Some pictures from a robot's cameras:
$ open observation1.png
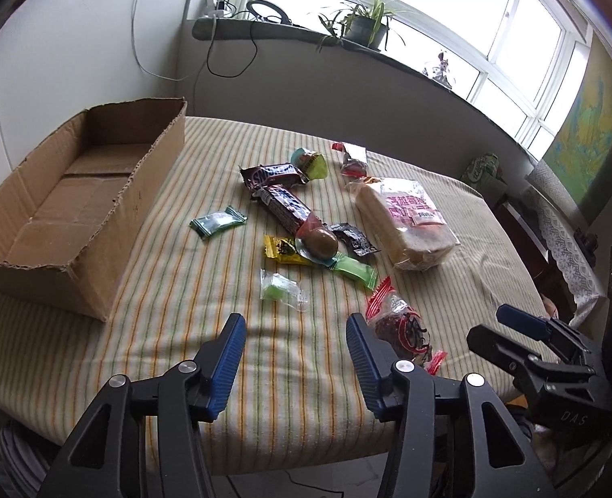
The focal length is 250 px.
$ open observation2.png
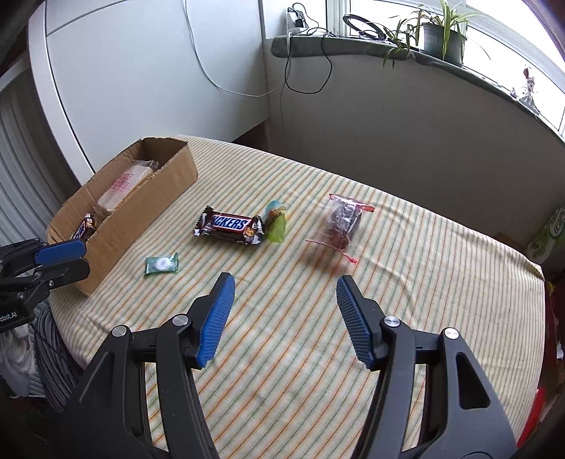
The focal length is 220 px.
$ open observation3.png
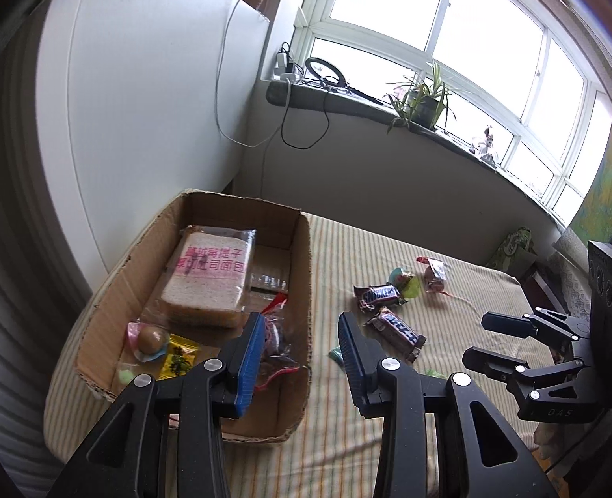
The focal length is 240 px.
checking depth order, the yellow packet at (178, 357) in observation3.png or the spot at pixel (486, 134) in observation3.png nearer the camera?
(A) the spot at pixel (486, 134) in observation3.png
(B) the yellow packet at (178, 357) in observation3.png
B

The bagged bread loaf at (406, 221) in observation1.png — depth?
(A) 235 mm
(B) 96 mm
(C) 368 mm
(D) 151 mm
A

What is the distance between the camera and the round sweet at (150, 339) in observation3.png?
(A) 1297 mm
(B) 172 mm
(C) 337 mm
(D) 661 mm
B

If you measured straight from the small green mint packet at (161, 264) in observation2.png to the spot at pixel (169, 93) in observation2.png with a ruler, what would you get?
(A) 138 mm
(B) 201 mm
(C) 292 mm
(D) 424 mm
D

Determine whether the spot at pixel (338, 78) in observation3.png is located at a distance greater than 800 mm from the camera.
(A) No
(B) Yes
B

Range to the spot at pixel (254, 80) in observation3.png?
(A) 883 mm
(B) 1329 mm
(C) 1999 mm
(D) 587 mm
D

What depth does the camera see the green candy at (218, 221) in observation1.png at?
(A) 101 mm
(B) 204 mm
B

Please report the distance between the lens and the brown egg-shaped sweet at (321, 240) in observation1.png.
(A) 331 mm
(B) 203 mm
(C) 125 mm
B

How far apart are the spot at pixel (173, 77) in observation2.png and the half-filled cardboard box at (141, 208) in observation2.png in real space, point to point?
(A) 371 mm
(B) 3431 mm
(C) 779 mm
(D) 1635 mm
A

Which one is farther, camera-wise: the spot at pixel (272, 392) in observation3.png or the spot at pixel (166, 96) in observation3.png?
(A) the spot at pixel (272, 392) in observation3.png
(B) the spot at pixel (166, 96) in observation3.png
B

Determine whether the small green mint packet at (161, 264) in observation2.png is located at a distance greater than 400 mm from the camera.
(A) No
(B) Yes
A

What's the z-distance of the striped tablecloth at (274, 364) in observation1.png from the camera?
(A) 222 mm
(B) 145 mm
B

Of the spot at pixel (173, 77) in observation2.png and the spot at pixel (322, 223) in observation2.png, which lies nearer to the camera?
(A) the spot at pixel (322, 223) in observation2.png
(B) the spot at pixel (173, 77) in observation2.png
A

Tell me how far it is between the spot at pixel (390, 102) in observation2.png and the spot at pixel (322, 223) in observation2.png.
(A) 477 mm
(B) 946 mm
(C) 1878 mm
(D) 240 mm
A

